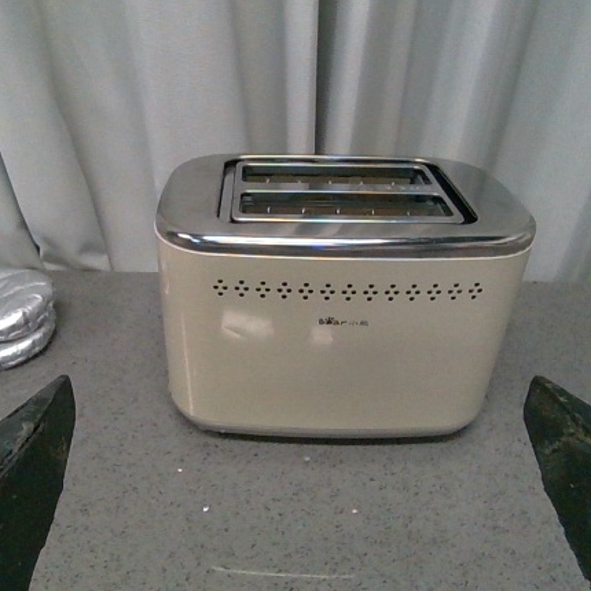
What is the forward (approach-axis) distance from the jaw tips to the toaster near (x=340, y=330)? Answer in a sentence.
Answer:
The approach-axis offset between the TCP and the toaster near (x=340, y=330) is 21.7 cm.
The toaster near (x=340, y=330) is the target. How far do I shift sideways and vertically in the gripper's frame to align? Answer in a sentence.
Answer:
Aligning the claw with the toaster near (x=340, y=330) in the gripper's own frame takes 5.5 cm right and 14.7 cm down.
